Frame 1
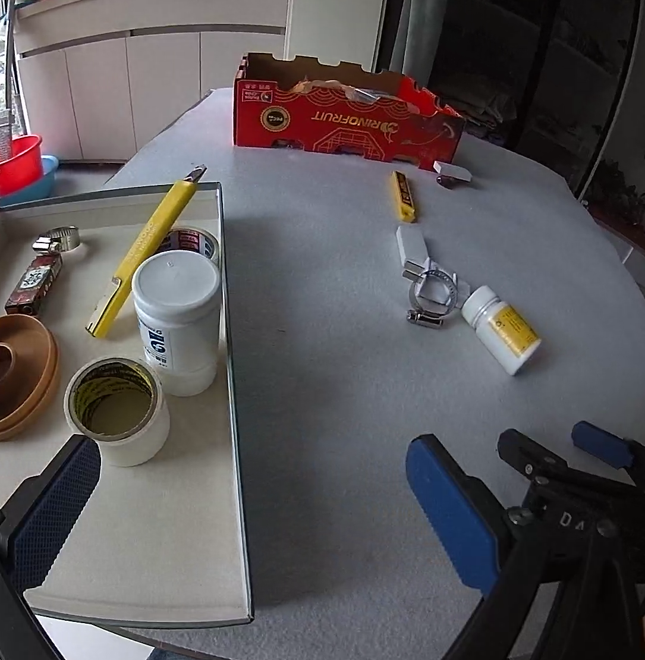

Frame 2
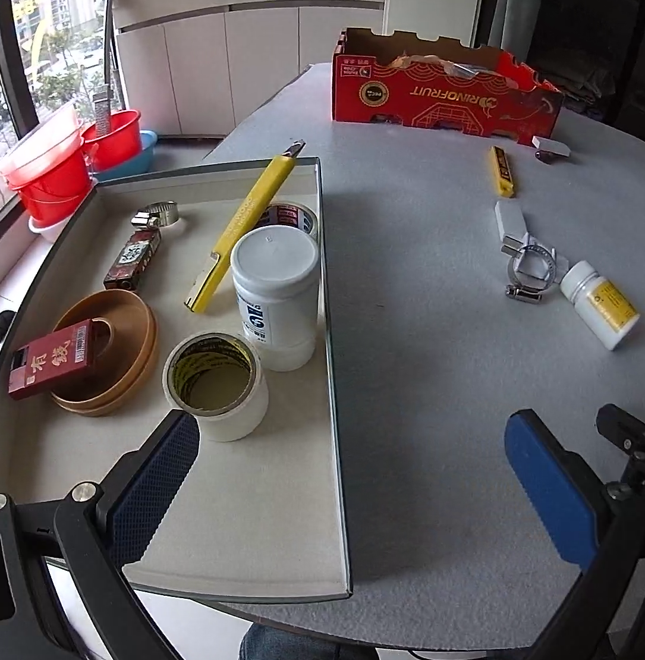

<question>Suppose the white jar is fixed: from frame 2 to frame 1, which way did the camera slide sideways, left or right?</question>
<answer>Right</answer>
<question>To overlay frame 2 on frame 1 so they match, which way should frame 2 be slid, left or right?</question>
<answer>Left</answer>
